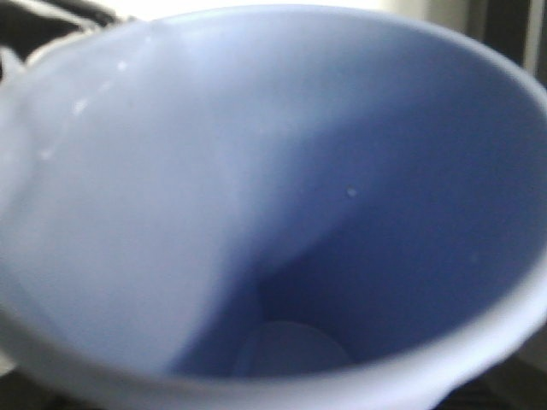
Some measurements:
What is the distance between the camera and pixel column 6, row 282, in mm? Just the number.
68
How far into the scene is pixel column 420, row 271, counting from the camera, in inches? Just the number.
4.1
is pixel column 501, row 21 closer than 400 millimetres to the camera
Yes.
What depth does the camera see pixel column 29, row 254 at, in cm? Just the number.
7.6
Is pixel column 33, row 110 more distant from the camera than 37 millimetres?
Yes.
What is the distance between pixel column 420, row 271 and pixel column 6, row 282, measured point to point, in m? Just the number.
0.087
